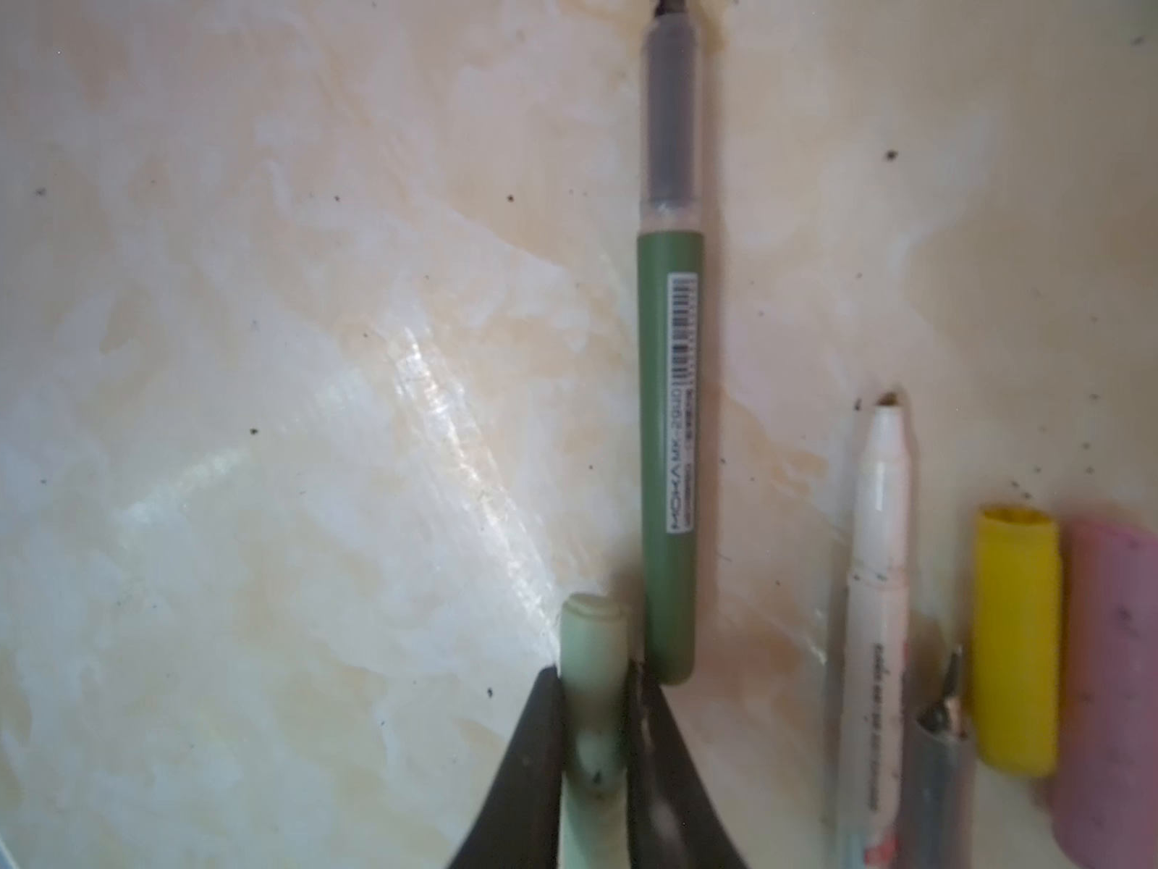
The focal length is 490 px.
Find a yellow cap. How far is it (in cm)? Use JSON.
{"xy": [1015, 639], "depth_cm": 8.2}
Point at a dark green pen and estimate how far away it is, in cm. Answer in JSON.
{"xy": [671, 451], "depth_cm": 8.4}
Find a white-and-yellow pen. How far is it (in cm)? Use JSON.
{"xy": [876, 573], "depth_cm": 8.6}
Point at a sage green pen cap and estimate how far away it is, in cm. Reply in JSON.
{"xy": [593, 625], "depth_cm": 8.7}
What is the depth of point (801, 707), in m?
0.098
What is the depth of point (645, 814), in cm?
6.2
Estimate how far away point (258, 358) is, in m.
0.107
